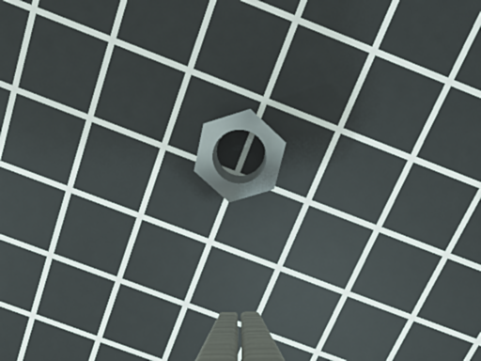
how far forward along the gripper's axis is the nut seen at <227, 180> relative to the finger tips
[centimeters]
Approx. 3.7 cm
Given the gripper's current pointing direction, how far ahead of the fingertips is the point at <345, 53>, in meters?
Approx. 0.052 m
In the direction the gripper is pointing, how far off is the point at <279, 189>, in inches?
Approx. 2.0 in
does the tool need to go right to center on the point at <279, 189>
Yes
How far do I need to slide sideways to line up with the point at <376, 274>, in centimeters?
Right: 6.3 cm
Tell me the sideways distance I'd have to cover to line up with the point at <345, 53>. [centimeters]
Right: 4.3 cm
